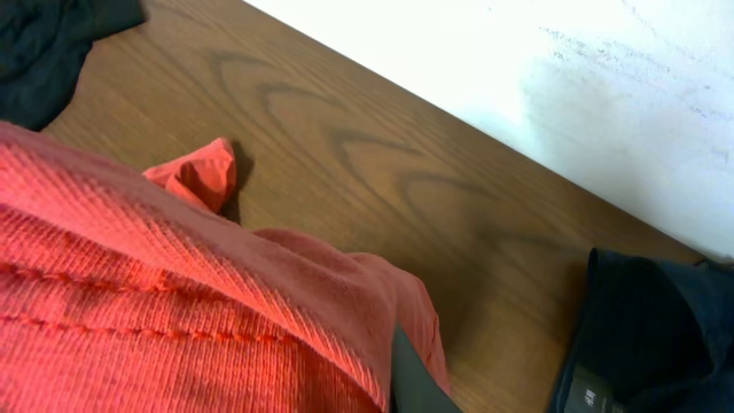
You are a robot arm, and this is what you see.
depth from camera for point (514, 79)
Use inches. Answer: 13.5
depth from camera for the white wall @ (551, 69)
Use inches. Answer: 12.3
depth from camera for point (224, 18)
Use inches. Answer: 19.6
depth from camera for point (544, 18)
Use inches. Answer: 11.2
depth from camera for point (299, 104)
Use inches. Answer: 17.2
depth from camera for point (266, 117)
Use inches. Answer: 17.0
